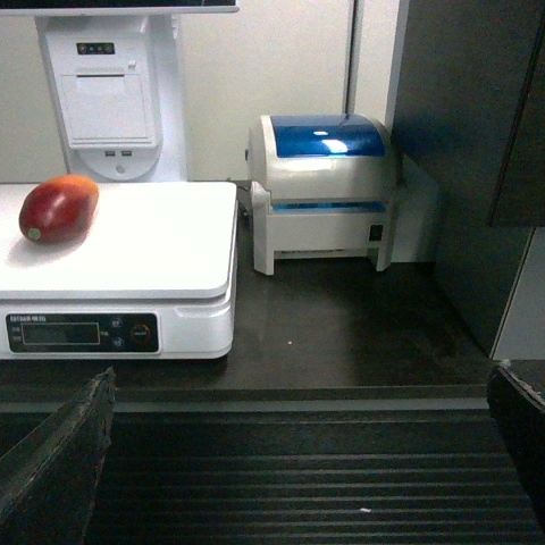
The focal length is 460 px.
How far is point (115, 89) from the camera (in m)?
0.594
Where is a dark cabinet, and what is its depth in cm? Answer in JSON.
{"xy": [495, 136], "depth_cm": 29.3}
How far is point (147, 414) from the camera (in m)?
0.407
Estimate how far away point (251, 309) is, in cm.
51.1
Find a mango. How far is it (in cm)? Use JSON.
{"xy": [58, 209], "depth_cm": 41.9}
